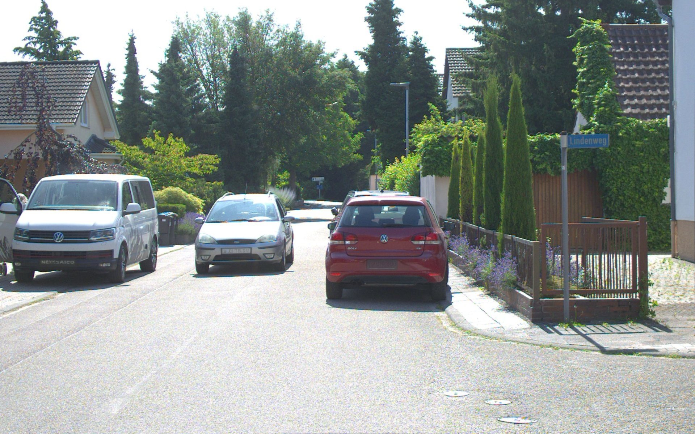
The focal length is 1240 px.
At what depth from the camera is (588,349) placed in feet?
40.4

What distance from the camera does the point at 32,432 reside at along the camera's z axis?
322 inches

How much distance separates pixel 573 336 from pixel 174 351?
14.0 feet

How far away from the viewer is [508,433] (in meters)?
8.01

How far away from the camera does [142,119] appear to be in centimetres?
6019

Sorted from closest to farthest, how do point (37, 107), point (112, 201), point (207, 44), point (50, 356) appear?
point (50, 356), point (112, 201), point (37, 107), point (207, 44)

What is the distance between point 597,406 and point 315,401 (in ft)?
6.73

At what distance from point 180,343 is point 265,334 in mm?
1056

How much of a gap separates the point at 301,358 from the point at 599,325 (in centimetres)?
418

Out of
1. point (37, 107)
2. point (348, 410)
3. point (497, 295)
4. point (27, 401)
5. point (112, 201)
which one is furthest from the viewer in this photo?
point (37, 107)

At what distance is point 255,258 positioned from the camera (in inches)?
925

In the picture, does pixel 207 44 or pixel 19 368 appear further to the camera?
pixel 207 44

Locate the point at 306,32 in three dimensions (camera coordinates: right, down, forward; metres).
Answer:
(-2.09, -9.70, 67.03)

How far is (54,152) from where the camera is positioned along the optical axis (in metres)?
39.1

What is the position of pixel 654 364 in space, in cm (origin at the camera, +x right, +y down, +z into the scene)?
(279, 136, 1117)

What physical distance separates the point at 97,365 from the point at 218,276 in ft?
36.5

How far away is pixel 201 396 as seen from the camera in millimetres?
9433

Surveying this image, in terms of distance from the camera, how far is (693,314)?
14975 millimetres

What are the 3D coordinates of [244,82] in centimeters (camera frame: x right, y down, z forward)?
(-513, -662, 6335)

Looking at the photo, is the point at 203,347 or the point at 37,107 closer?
the point at 203,347

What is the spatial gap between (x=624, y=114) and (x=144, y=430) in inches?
876

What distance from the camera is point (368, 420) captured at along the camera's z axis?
8456 millimetres

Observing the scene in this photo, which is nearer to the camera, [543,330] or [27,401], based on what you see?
[27,401]
